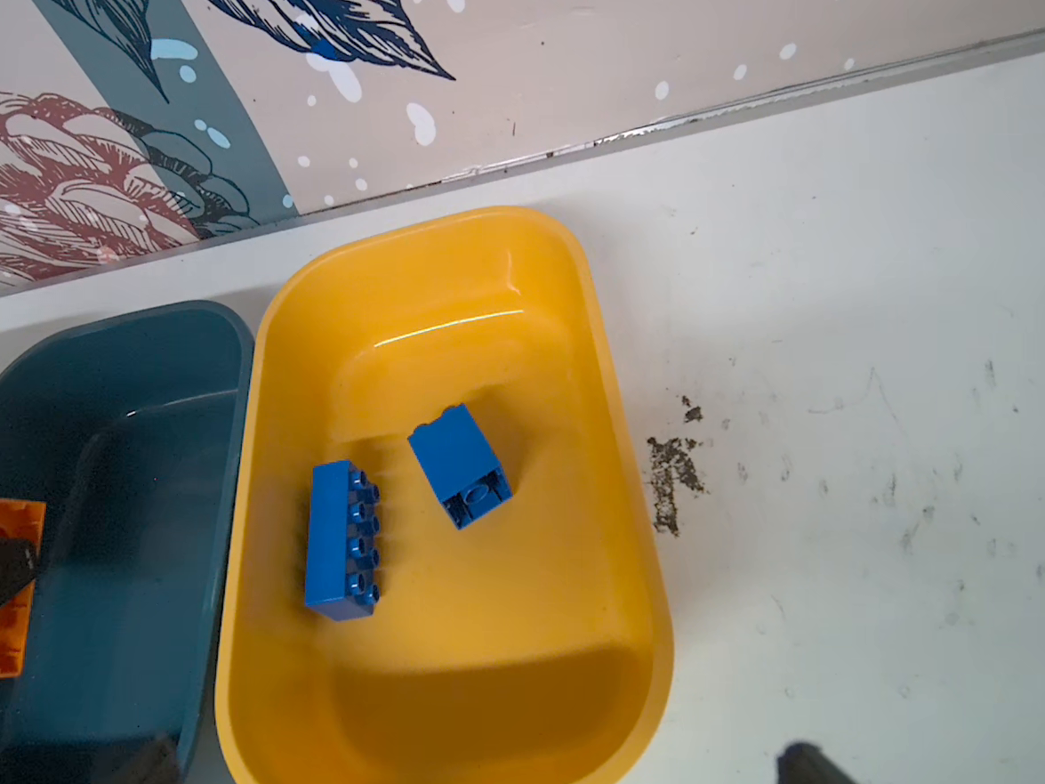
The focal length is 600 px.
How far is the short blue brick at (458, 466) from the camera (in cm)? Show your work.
Real size ≈ 3.1 cm
Endpoints: (430, 484), (491, 448)
Size in the image = sqrt((491 - 430)^2 + (484 - 448)^2) = 71 px
Distance from the camera = focal length * real size / size in the image = 600 * 3.1 / 71 = 26.2 cm
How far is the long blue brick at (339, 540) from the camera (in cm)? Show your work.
Real size ≈ 3.0 cm
Endpoints: (308, 540), (375, 541)
Size in the image = sqrt((375 - 308)^2 + (541 - 540)^2) = 67 px
Distance from the camera = focal length * real size / size in the image = 600 * 3.0 / 67 = 26.9 cm
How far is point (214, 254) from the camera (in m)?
0.436
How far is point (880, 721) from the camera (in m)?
0.222
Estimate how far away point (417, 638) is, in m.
0.272
